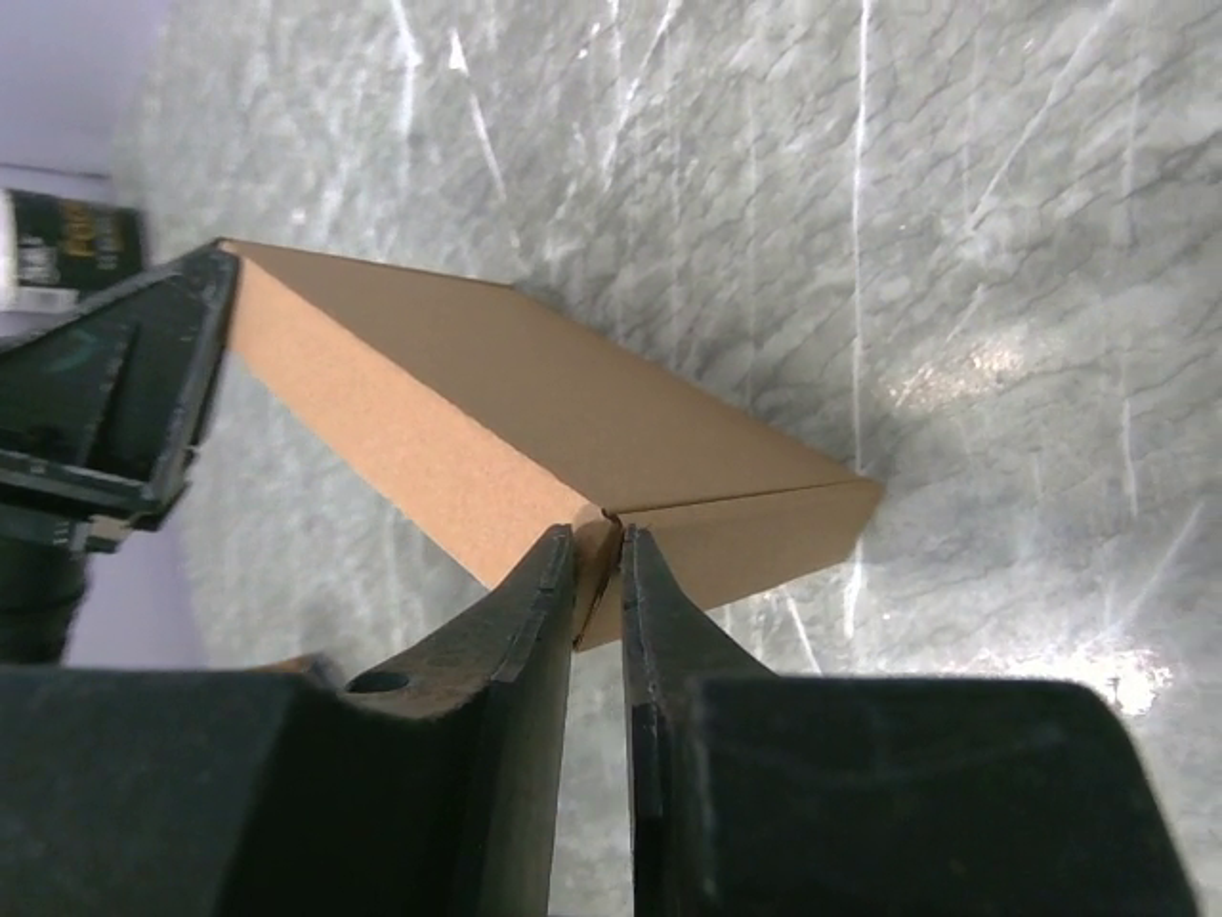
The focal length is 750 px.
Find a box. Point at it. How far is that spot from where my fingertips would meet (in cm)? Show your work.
Where the fingertips would meet: pixel (597, 547), depth ≈ 14.9 cm
Box: pixel (485, 411), depth ≈ 18.0 cm
Ahead = object depth - fingertip depth = 18.0 - 14.9 = 3.1 cm
Right of the fingertips ≈ -2.8 cm
Down from the fingertips ≈ -2.9 cm
Total distance = √(ahead² + right² + down²) = √(3.1² + (-2.8)² + (-2.9)²) = 5.1 cm
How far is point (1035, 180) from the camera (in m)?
0.209
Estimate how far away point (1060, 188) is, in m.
0.205
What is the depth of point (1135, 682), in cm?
20.1
